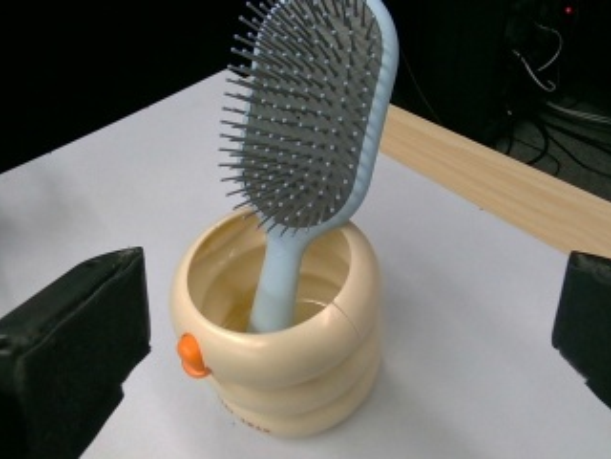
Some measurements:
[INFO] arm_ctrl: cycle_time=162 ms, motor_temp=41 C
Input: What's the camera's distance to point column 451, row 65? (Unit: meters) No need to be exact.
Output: 1.28
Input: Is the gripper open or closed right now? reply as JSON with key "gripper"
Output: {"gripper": "open"}
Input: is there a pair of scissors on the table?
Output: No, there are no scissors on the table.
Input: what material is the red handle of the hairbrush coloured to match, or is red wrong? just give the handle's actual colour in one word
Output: Blue
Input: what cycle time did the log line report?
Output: 162 ms
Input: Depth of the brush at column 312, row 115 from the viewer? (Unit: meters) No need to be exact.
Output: 0.19
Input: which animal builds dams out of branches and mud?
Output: Beavers build dams out of branches and mud.
